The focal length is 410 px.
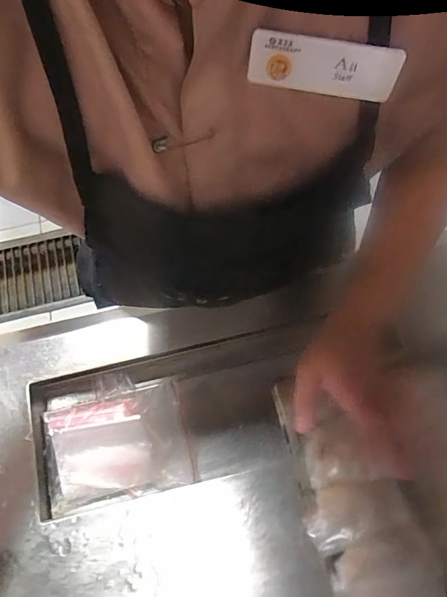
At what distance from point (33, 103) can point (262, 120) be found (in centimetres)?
12.5

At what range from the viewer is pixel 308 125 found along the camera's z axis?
24.5 cm

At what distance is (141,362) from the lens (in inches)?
23.01

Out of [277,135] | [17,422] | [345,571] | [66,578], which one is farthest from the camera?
[17,422]

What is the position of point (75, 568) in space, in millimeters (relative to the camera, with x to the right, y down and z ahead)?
(-172, 313, 480)

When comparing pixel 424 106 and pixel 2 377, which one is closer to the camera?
pixel 424 106

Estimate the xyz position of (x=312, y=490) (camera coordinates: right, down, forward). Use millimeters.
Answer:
(95, 205, 442)

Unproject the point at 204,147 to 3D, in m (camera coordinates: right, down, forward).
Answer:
(-0.012, -0.091, 0.250)

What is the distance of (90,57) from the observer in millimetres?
196

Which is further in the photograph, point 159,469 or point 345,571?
point 159,469

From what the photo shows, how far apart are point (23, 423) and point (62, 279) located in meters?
1.035

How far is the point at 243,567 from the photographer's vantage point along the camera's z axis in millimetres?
474

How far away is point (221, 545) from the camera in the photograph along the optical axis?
0.487 metres

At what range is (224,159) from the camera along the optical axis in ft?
0.847

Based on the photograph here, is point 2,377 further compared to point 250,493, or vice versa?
point 2,377

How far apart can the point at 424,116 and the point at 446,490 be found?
0.410 metres

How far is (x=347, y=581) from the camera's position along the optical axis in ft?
1.272

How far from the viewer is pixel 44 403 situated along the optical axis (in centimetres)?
58.3

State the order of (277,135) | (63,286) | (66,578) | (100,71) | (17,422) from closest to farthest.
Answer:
1. (100,71)
2. (277,135)
3. (66,578)
4. (17,422)
5. (63,286)

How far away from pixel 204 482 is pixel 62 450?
0.182m

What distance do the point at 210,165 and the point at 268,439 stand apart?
0.392 m

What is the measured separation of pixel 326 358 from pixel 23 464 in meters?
0.399

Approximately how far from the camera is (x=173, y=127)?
0.237m
